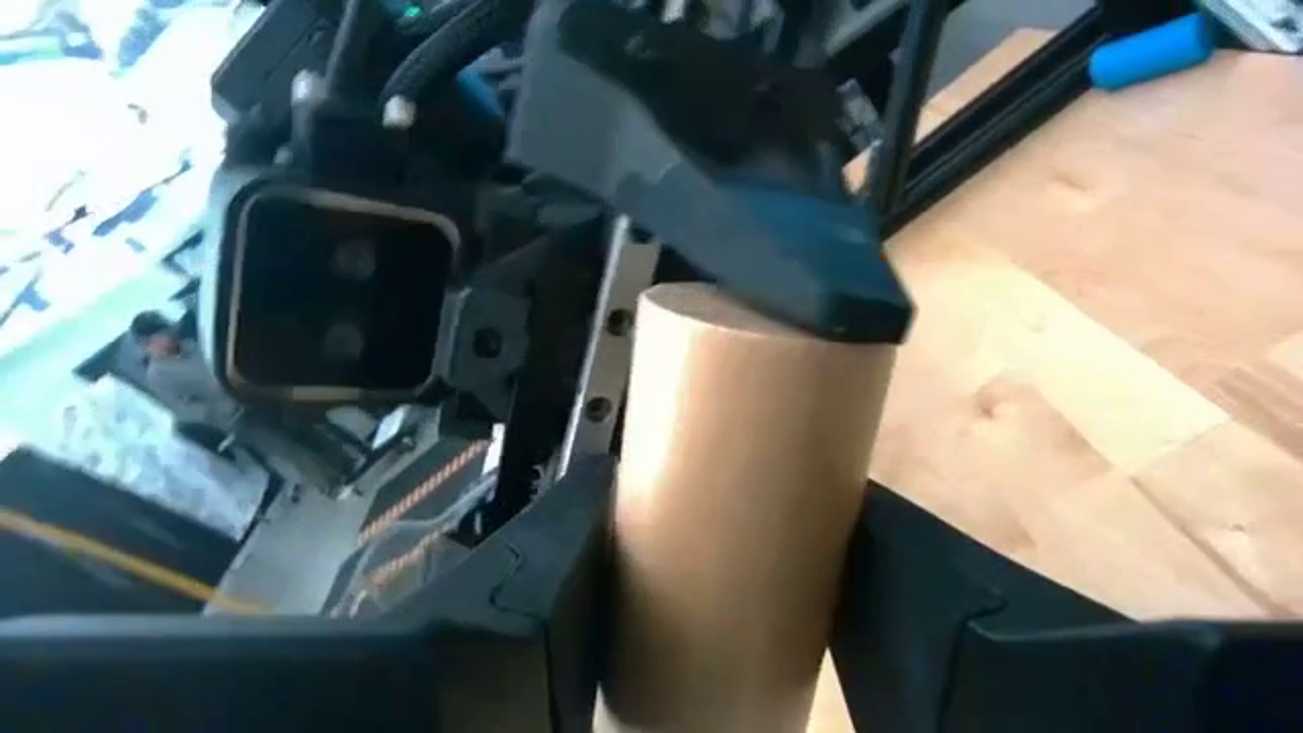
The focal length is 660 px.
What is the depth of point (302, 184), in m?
0.13
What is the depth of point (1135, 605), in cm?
24.6
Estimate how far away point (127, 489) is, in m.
4.94
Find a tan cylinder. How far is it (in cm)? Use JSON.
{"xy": [754, 414], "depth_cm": 7.0}
